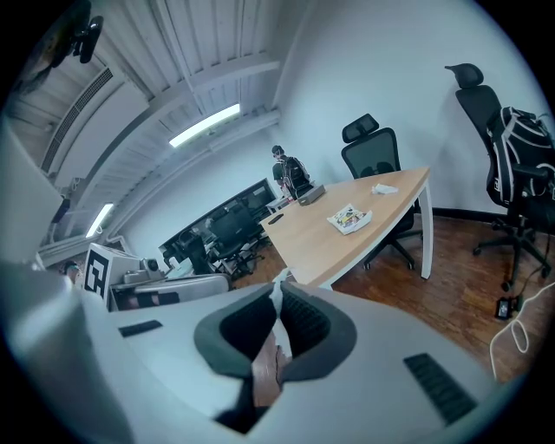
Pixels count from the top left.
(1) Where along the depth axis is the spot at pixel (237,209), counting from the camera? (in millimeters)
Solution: The spot at pixel (237,209) sits about 2546 mm away.
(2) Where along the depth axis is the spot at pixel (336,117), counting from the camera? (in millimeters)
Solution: The spot at pixel (336,117) sits about 1411 mm away.
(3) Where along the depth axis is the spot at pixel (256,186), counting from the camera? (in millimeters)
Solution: The spot at pixel (256,186) sits about 3239 mm away.
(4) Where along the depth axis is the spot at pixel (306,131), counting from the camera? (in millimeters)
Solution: The spot at pixel (306,131) sits about 2117 mm away.
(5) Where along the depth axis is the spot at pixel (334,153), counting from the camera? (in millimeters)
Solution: The spot at pixel (334,153) sits about 1862 mm away.
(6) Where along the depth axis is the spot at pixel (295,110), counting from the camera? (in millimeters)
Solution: The spot at pixel (295,110) sits about 1996 mm away.
